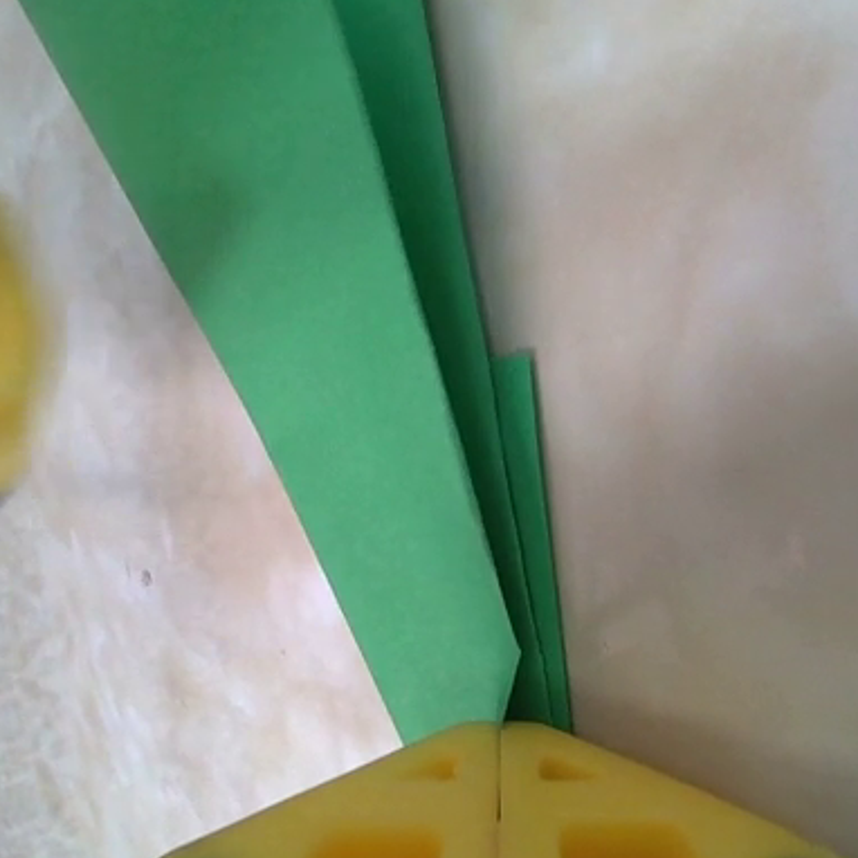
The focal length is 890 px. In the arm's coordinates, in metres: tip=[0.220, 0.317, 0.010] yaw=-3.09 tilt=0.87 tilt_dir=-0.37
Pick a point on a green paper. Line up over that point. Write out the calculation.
Green paper: at (196, 48)
Going straight down, the gripper lands at: (535, 753)
Error right in the picture ≈ -0.037 m
Error up in the picture ≈ 0.079 m
Picture right, in the arm's axes = (cos(yaw), sin(yaw)) = (cos(-3.09), sin(-3.09)) = (-0.999, -0.052)
Picture up, in the arm's axes = (-sin(yaw), cos(yaw)) = (0.052, -0.999)
Move = error right × picture right + error up × picture up = -0.037 × (-0.999, -0.052) + 0.079 × (0.052, -0.999) = (0.041, -0.077) m
New position = tip + move = (0.220, 0.317) + (0.041, -0.077) = (0.261, 0.240) m
Length of the move = √(0.041² + (-0.077)²) = 0.087 m
Lined up to begin with (within 0.02 m)? 0.087 ≥ 0.02, so no
